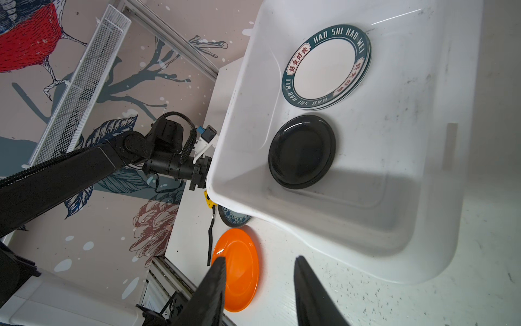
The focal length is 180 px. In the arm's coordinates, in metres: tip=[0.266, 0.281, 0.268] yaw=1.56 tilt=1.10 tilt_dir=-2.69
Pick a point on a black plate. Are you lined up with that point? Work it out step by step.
Black plate: pixel (302, 147)
Going straight down, the gripper lands at: (335, 260)
Offset right in the image ≈ -0.077 m
Offset up in the image ≈ 0.194 m
Image right, in the arm's axes = (cos(yaw), sin(yaw)) = (cos(1.56), sin(1.56)) = (0.011, 1.000)
Image up, in the arm's axes = (-sin(yaw), cos(yaw)) = (-1.000, 0.011)
Move = offset right · image right + offset up · image up = -0.077 · (0.011, 1.000) + 0.194 · (-1.000, 0.011) = (-0.195, -0.075) m
Target = tip + move = (0.266, 0.281) + (-0.195, -0.075) = (0.071, 0.206) m
Distance to move = √((-0.195)² + (-0.075)²) = 0.209 m
Lined up (within 0.02 m)? 0.209 ≥ 0.02, so no
